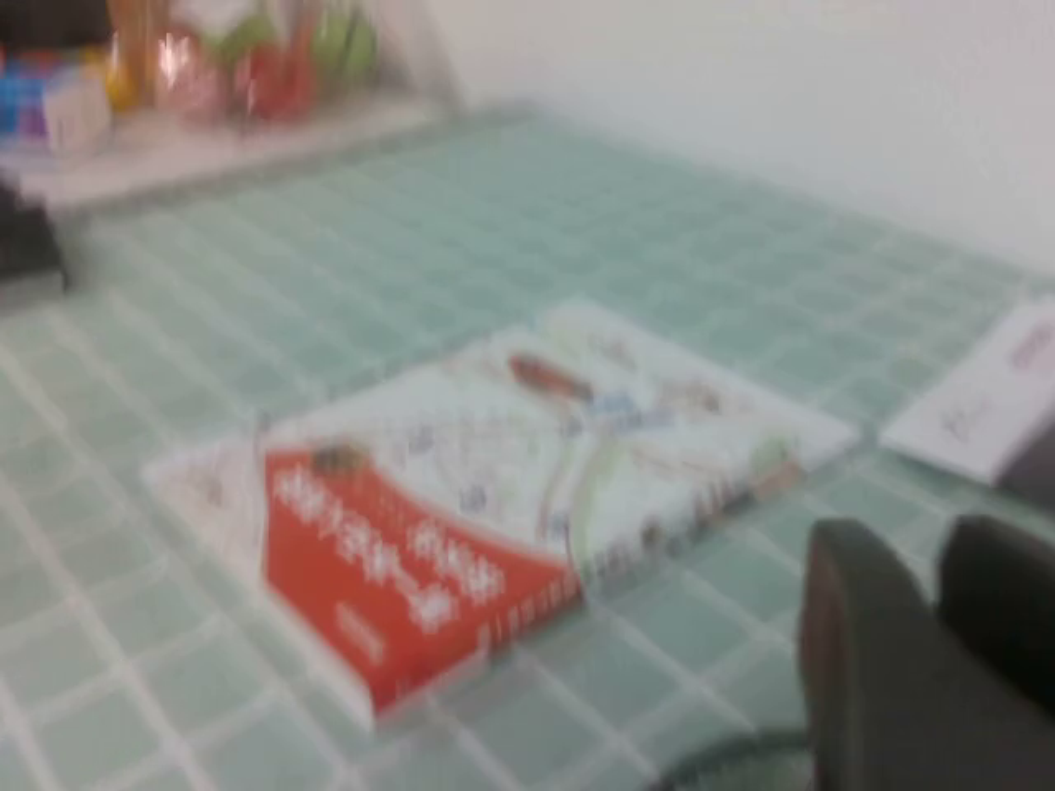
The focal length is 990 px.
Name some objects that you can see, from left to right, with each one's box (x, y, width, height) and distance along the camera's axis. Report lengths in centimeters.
1. yellow bottle: [87, 36, 53, 76], 94.0 cm
2. red and white box: [147, 302, 710, 423], 42.1 cm
3. white paper card: [880, 300, 175, 184], 49.9 cm

